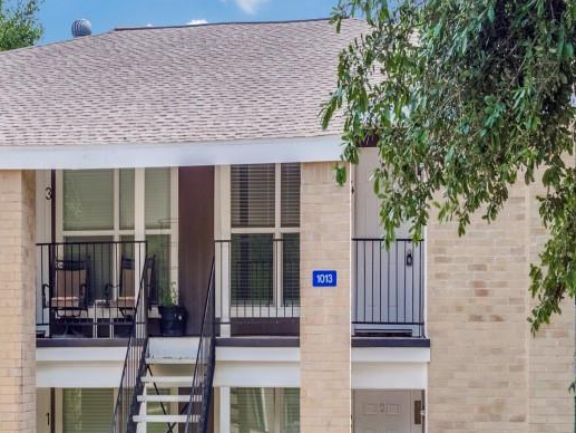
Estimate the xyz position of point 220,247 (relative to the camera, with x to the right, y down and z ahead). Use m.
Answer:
(-0.87, 0.39, 11.47)

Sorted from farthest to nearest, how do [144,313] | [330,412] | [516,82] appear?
[144,313] > [330,412] > [516,82]

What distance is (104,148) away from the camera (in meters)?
9.73

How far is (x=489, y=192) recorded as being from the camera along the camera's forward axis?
7.22 meters

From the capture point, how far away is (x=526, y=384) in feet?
33.3

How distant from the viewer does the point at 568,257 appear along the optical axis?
7.03 m

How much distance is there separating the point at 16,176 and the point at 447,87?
17.4 ft

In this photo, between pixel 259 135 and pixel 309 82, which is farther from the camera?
pixel 309 82

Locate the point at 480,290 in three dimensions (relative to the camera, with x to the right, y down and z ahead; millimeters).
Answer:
(2156, 838, 10277)

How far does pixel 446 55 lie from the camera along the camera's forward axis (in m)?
6.39

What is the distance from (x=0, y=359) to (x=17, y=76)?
499 centimetres

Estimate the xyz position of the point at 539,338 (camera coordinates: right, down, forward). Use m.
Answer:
(2.77, 1.35, 10.10)

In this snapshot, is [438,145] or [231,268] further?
[231,268]

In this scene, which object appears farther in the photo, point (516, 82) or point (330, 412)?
point (330, 412)

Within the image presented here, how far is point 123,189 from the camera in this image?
1186cm

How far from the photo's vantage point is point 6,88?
479 inches

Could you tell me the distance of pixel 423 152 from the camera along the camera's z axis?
6.42 m

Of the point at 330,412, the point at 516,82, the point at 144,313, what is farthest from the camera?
the point at 144,313

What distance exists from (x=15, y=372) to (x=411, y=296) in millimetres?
4950

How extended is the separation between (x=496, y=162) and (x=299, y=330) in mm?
5195

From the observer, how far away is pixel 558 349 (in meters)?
10.1

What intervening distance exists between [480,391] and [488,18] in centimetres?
537

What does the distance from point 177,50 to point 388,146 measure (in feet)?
27.1
